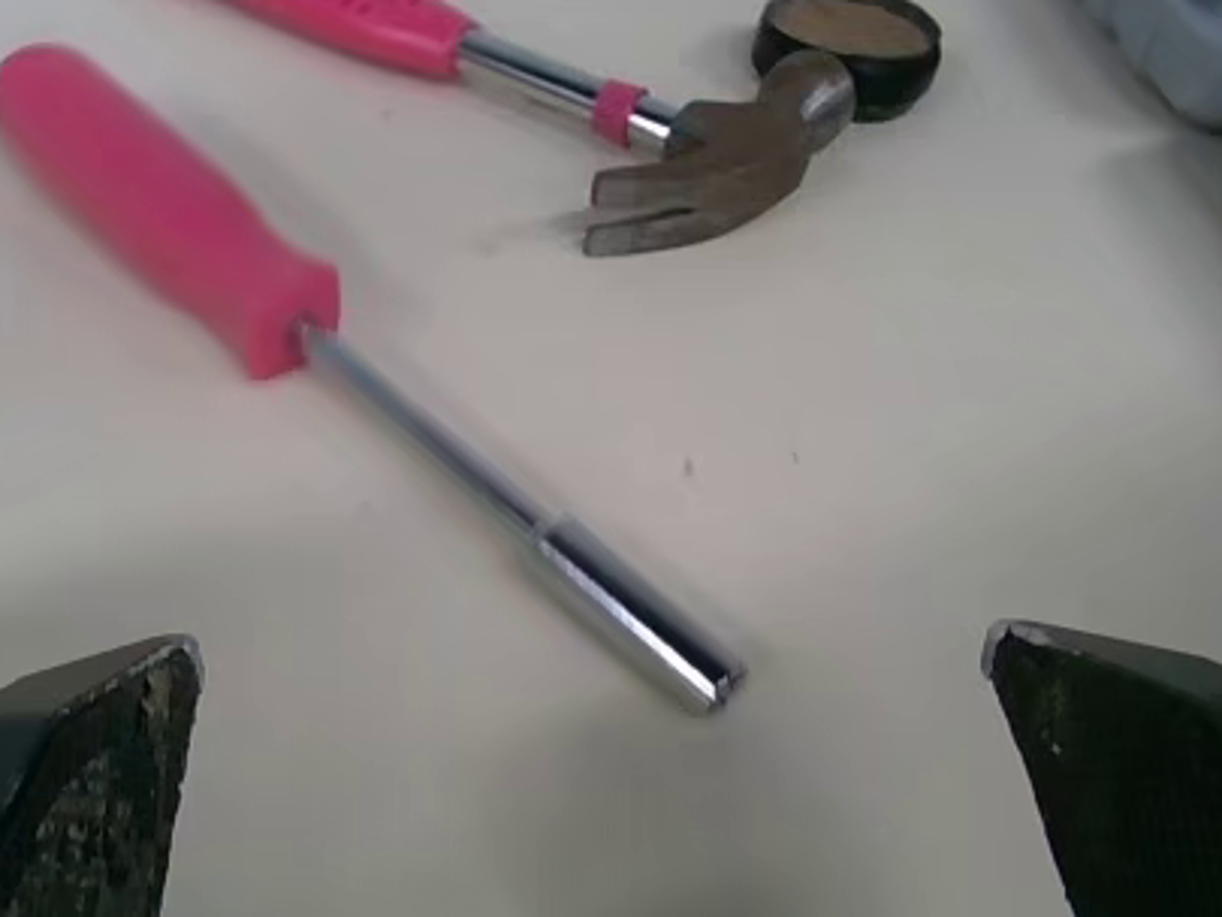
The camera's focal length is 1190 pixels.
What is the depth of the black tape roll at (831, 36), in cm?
25.4
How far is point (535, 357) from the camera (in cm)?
17.8
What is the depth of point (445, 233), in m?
0.193
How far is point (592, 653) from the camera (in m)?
0.145
